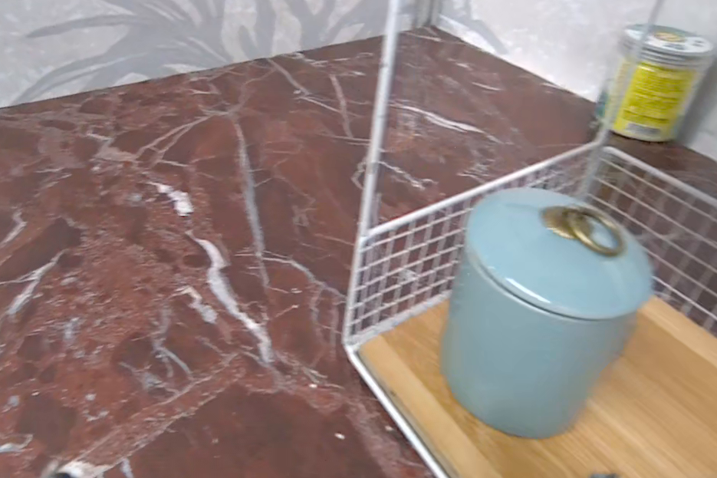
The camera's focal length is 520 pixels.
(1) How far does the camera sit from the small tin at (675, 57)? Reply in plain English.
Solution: Somewhere near 47.6 cm.
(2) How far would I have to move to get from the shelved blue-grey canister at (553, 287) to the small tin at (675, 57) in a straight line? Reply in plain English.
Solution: Best guess: 38.7 cm.
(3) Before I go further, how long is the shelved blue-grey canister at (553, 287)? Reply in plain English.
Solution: I'd put the shelved blue-grey canister at (553, 287) at 10.7 cm.
